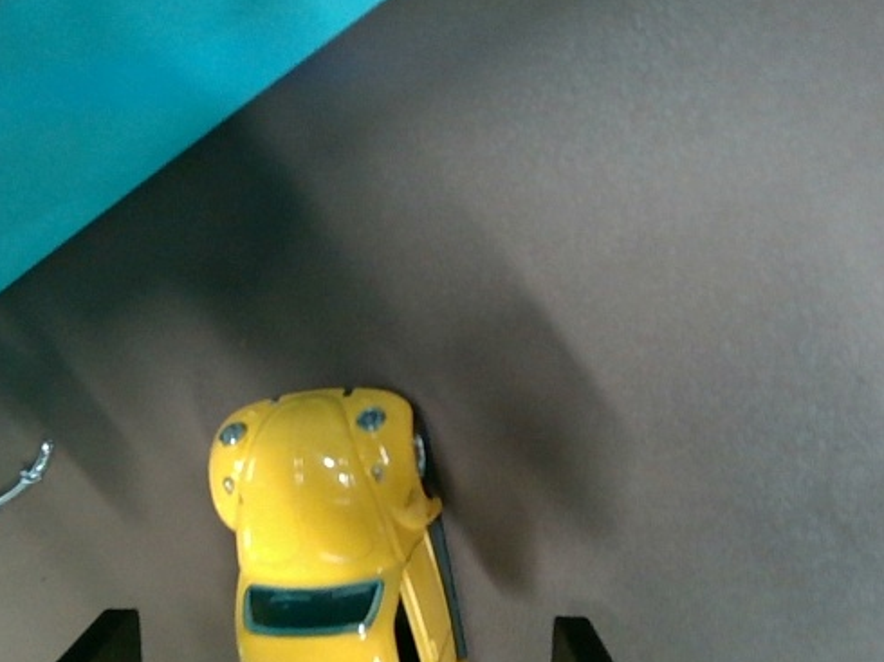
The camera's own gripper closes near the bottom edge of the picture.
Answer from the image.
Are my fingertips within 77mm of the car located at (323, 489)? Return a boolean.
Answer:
True
